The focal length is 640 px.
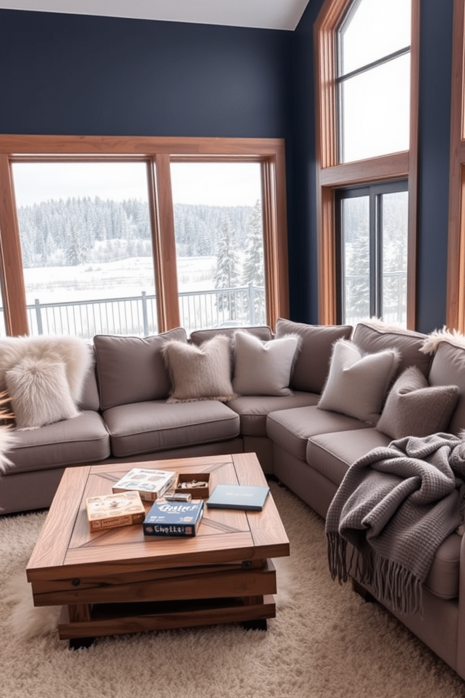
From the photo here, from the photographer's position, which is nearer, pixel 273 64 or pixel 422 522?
pixel 422 522

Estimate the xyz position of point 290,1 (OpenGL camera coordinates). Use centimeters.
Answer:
(45, 271, -501)

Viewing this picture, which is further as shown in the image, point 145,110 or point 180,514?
point 145,110

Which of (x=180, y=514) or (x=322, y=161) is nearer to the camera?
(x=180, y=514)

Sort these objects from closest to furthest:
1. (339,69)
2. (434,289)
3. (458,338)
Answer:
(458,338) → (434,289) → (339,69)

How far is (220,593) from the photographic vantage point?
7.61ft

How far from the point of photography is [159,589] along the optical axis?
2.29 m

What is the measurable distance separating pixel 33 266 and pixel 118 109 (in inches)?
54.3

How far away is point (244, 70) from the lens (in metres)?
5.25

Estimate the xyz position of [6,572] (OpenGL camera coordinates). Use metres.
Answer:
(-1.04, -1.04, -2.96)

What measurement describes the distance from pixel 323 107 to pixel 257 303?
1.72m

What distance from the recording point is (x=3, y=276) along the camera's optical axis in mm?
4922

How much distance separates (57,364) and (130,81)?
7.97ft

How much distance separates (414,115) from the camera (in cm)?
391

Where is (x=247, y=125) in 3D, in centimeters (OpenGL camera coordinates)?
(13, 186, -532)

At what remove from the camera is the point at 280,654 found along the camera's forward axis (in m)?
2.29

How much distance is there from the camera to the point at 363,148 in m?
4.77

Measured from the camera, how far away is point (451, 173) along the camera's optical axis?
364 cm

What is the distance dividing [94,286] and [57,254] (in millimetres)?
384

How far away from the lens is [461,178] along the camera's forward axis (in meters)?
3.59

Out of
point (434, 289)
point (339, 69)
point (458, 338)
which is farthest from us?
point (339, 69)

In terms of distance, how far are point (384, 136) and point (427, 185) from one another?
76 centimetres

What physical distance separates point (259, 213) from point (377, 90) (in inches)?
58.9
